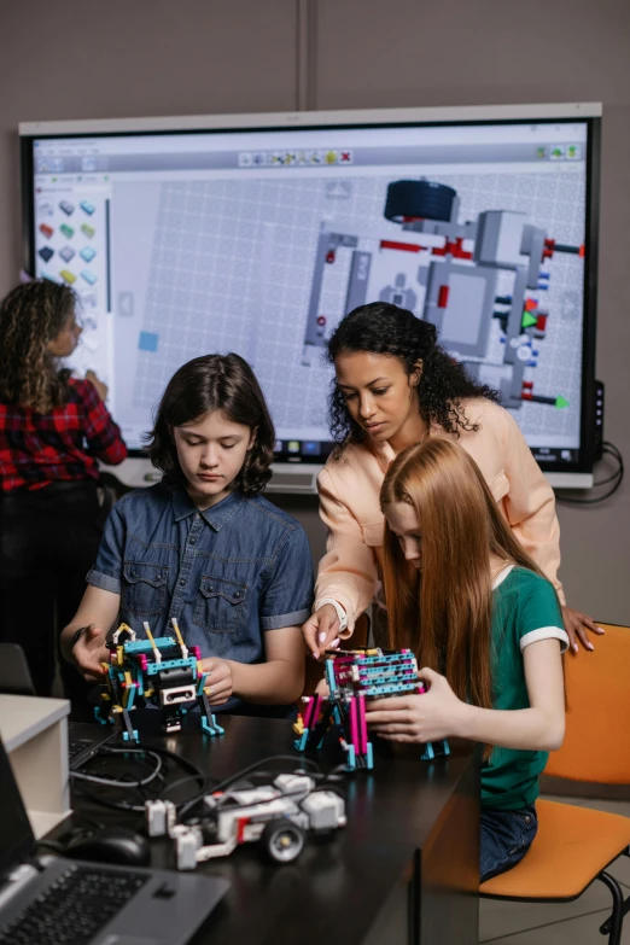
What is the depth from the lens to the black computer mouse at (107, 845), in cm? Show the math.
Edges: (67, 843), (150, 852)
Real size parallel to the image plane ≈ 8.8 cm
Apparent size = √((150 - 67)² + (852 - 843)²) = 83 px
Focal length ≈ 1000 px
Depth = focal length × real size / apparent size = 1000 × 8.8 / 83 = 106.0 cm
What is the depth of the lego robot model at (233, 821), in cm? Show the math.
Edges: (150, 837), (341, 796)
Real size parallel to the image plane ≈ 21.7 cm
Apparent size = √((341 - 150)² + (837 - 796)²) = 195 px
Depth = focal length × real size / apparent size = 1000 × 21.7 / 195 = 111.3 cm
